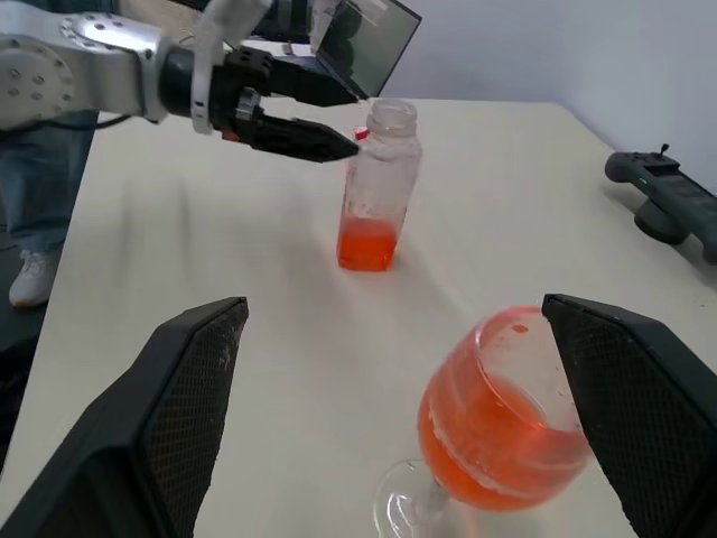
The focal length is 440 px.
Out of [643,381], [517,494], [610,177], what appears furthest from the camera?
[610,177]

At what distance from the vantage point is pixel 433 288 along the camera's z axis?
1.418 ft

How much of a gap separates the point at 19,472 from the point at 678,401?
13.04 inches

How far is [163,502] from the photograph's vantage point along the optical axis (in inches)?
2.37

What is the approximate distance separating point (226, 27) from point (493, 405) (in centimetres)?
28.2

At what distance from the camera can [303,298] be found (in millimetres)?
395

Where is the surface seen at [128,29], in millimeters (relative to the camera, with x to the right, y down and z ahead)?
(-159, -169, 309)

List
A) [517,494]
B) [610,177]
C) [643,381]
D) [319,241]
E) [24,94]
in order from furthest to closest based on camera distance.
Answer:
[610,177] > [319,241] > [24,94] > [517,494] > [643,381]

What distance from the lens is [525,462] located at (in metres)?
0.17

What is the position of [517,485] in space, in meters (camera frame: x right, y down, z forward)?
(0.064, 0.085, 0.172)

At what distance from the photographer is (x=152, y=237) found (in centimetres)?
41.8

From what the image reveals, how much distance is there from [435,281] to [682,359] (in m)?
0.37

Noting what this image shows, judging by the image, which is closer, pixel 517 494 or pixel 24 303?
pixel 517 494

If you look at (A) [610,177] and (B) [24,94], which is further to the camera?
(A) [610,177]

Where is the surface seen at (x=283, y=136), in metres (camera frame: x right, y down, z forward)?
(-0.051, -0.098, 0.327)

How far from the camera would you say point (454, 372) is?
0.18m

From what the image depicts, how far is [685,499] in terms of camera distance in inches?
2.40

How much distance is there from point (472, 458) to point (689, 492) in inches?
4.90

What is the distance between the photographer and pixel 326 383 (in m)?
0.34

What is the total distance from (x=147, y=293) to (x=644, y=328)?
1.215 ft

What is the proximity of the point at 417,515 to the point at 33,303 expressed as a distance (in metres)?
1.20

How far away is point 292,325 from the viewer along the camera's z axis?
1.218ft

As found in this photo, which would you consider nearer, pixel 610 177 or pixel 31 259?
pixel 610 177
